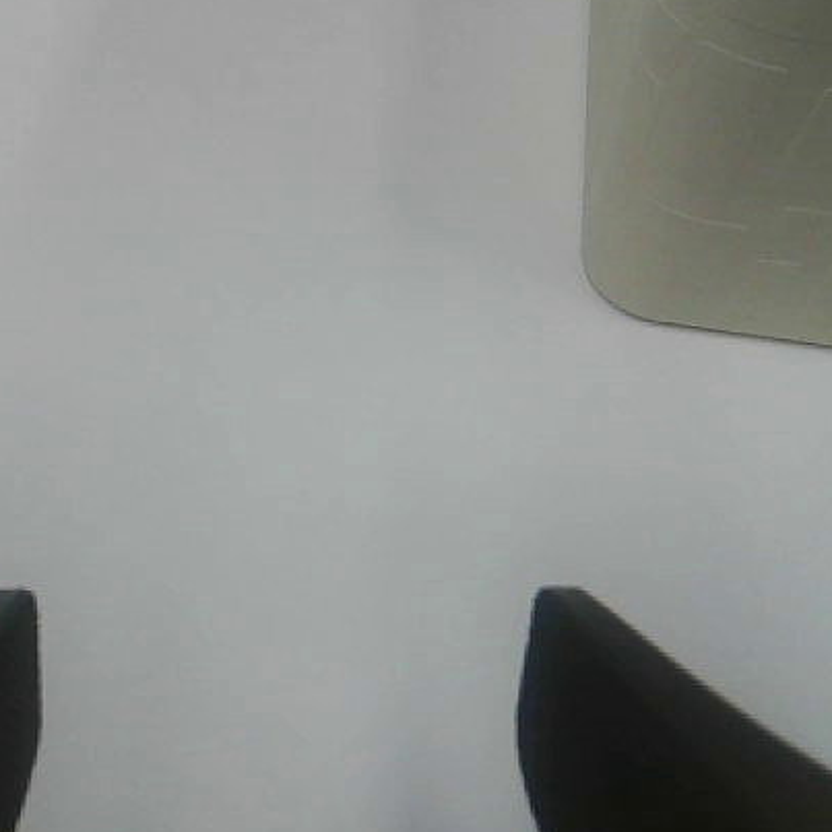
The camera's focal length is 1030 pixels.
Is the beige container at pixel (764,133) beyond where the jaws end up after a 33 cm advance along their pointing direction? nope
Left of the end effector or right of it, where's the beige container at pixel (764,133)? right
